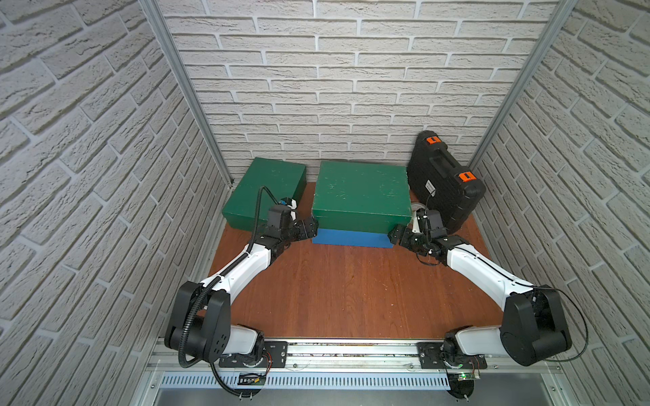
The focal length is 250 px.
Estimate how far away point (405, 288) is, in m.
0.900
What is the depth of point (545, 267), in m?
0.782
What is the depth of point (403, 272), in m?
0.937
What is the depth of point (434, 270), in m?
0.942
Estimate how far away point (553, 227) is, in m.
0.752
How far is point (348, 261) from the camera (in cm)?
96.4
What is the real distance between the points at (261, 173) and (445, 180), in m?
0.770
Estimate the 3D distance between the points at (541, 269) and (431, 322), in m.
0.396
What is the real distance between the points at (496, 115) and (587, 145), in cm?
38.8
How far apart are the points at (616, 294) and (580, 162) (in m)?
0.340
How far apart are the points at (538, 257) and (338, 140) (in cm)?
85.5
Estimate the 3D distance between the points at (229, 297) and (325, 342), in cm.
47.2
